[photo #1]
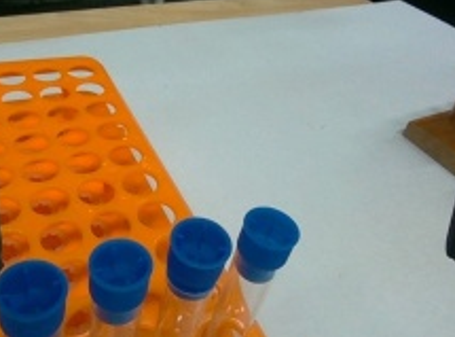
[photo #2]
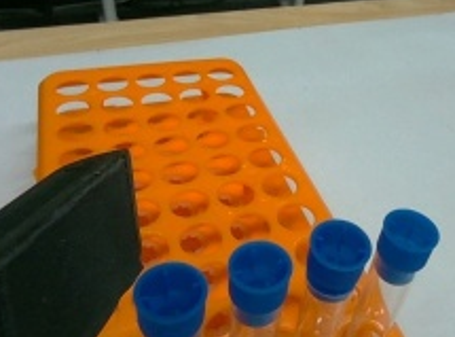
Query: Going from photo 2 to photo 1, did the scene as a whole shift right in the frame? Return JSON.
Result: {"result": "no"}
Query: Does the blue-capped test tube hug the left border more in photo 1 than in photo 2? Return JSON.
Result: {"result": "yes"}
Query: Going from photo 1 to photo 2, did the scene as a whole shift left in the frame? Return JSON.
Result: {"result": "no"}
